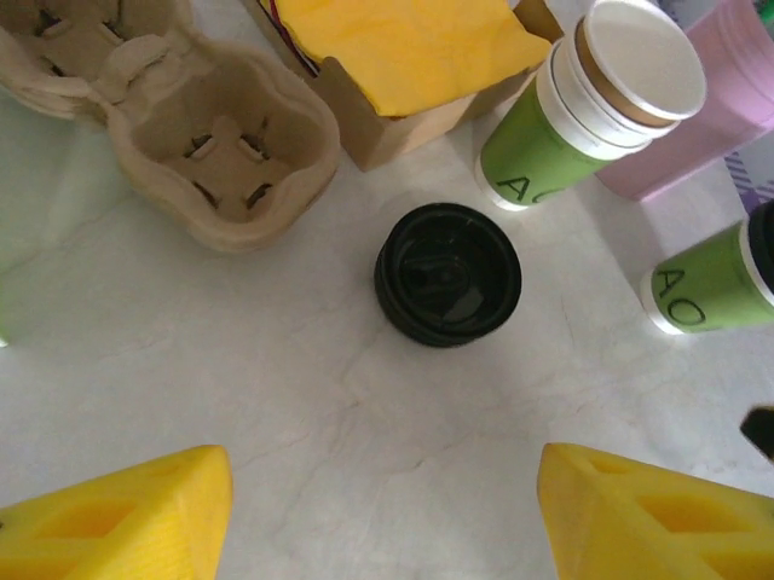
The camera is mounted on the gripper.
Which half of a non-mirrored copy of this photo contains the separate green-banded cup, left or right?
right
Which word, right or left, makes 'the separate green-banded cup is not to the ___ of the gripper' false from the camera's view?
right
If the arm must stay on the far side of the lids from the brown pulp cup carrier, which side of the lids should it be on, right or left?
right
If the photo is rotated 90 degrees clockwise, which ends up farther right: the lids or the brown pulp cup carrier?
the brown pulp cup carrier
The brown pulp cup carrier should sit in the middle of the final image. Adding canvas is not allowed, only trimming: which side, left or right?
right
